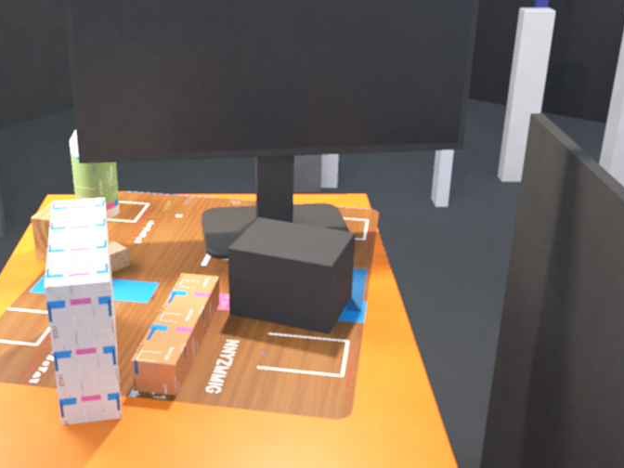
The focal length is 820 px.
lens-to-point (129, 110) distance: 113.2 centimeters.
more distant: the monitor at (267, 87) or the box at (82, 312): The monitor.
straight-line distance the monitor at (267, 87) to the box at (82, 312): 49.9 centimeters.
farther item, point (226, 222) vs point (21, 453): Point (226, 222).
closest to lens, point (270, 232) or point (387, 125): Point (270, 232).
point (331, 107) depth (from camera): 118.1 centimeters.
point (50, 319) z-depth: 76.7 centimeters.
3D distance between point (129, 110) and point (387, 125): 37.3 centimeters.
